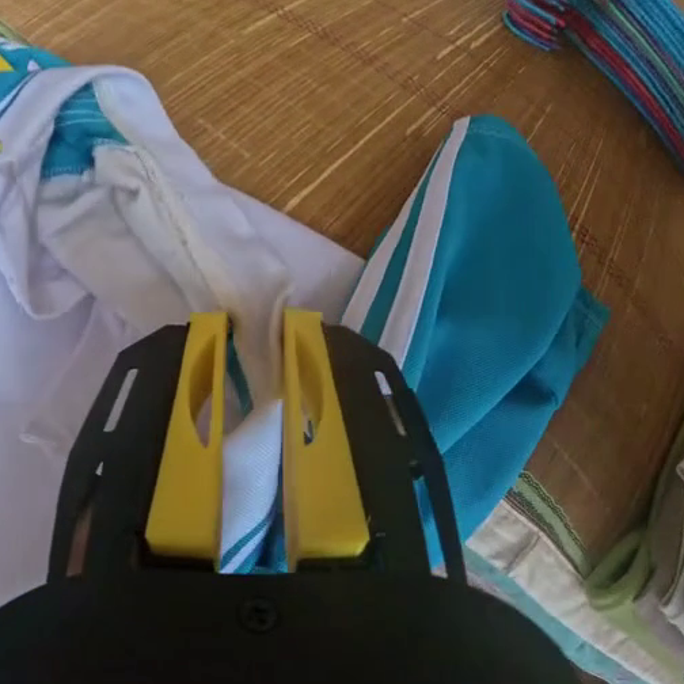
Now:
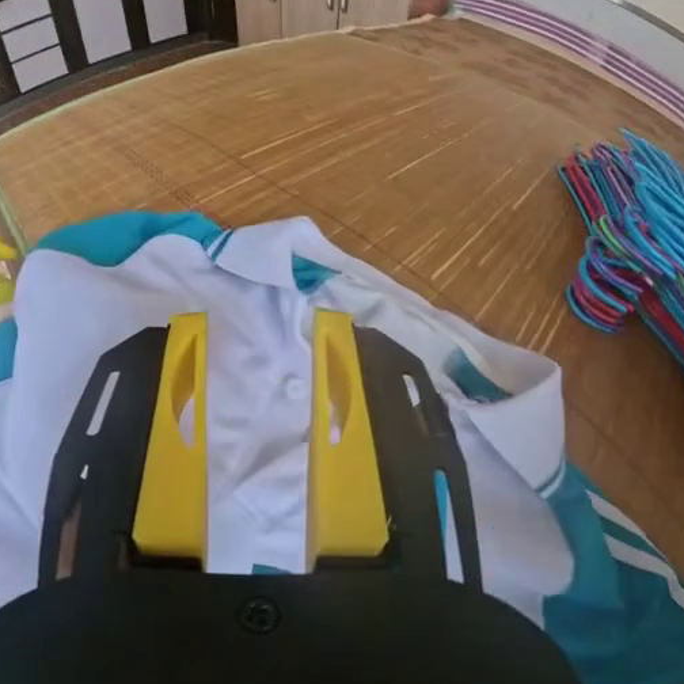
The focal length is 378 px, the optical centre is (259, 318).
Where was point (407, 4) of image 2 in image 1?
out of view
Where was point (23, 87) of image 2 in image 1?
out of view
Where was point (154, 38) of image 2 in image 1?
out of view
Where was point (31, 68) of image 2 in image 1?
out of view
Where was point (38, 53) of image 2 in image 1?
out of view
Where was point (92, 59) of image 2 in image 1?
out of view
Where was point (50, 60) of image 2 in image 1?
out of view
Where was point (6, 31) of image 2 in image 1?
out of view
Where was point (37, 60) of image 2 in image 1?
out of view
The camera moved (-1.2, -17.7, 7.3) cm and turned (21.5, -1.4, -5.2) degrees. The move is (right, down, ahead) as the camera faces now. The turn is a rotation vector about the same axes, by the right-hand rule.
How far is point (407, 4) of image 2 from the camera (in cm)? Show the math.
In image 1: out of view, so can't triangulate
Estimated depth ≈ 129.6 cm
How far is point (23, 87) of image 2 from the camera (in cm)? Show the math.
In image 1: out of view, so can't triangulate
Estimated depth ≈ 225.3 cm
